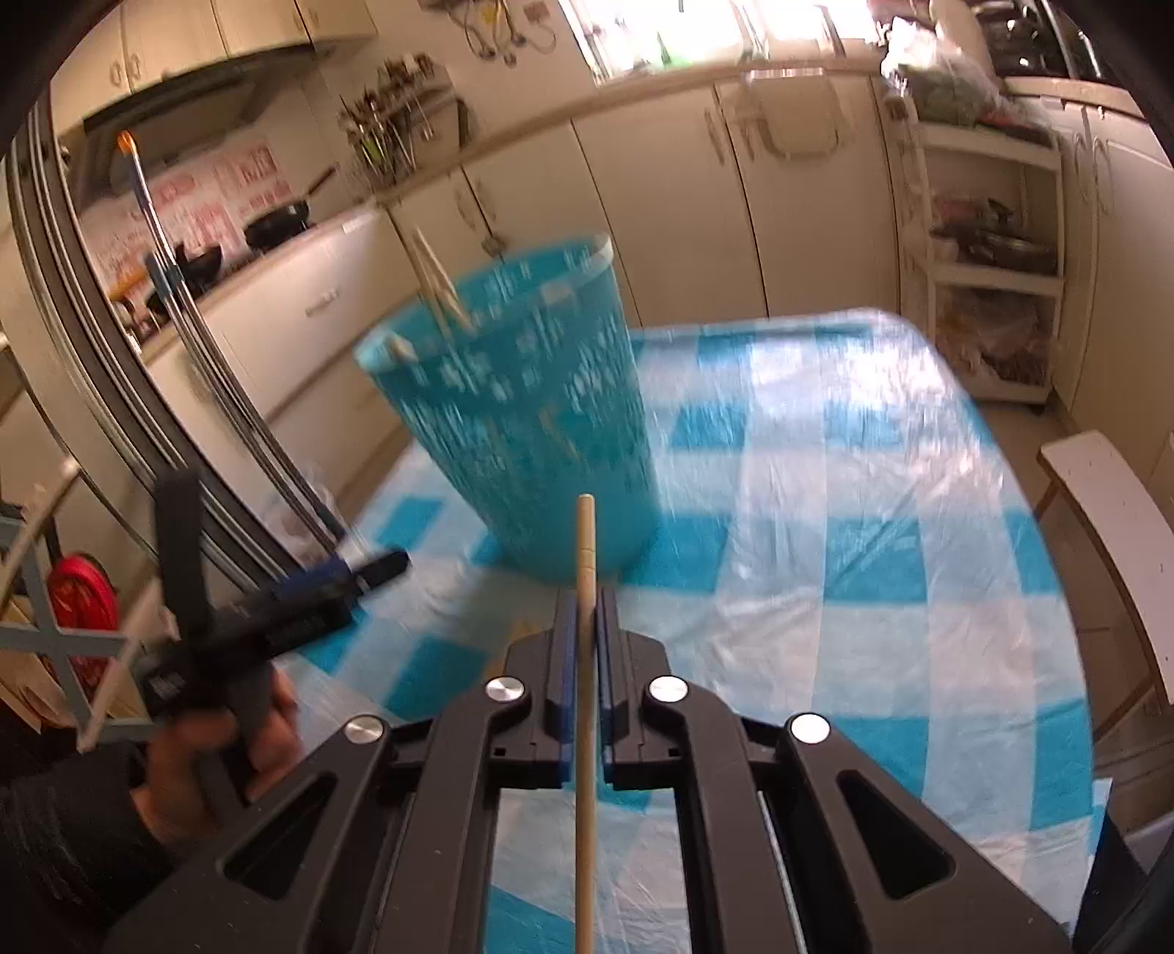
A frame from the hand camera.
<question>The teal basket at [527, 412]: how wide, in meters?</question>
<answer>0.104 meters</answer>
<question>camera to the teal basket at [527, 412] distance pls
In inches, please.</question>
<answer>6.7 inches</answer>
